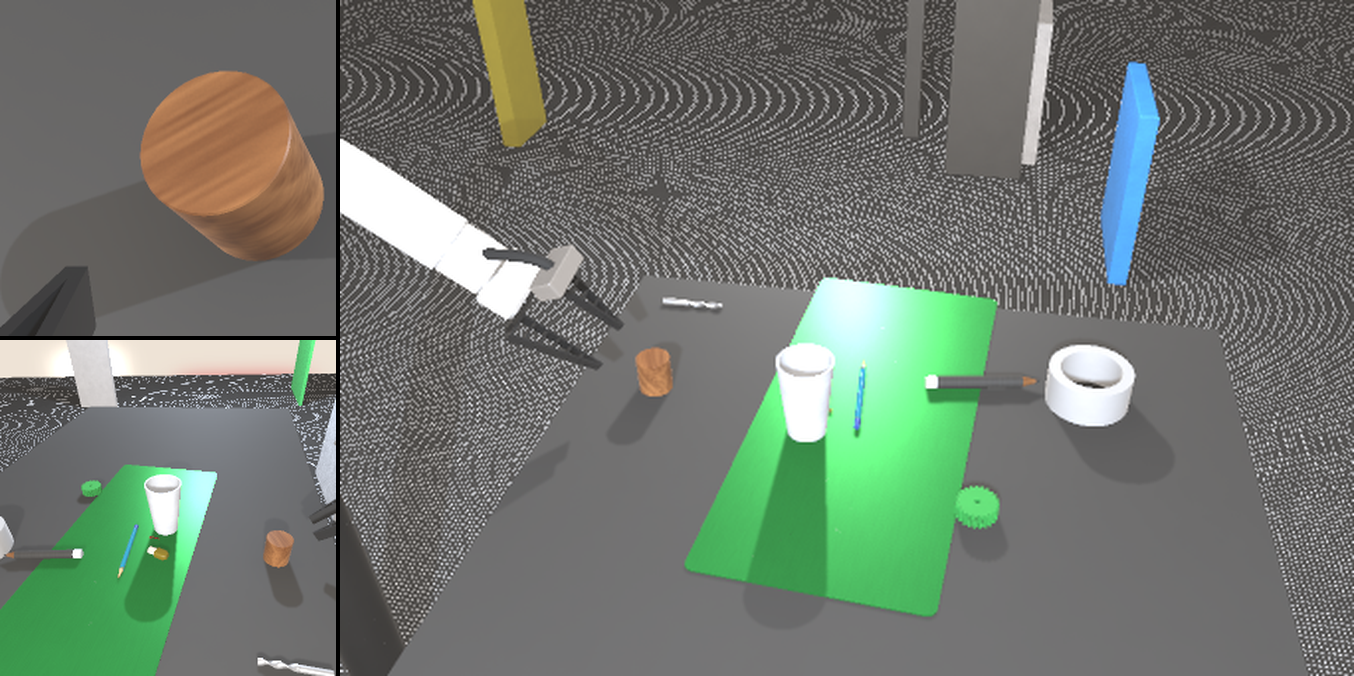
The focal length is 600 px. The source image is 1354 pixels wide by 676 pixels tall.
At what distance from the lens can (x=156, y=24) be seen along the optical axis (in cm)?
24.7

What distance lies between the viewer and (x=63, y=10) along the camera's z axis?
27.1cm

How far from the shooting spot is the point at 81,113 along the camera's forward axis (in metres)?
0.244

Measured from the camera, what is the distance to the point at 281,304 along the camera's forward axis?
18.2 cm

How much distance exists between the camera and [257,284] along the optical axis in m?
0.187

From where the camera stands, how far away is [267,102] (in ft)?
0.516

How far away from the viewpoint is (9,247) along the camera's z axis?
233mm

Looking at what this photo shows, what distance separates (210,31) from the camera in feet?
0.770
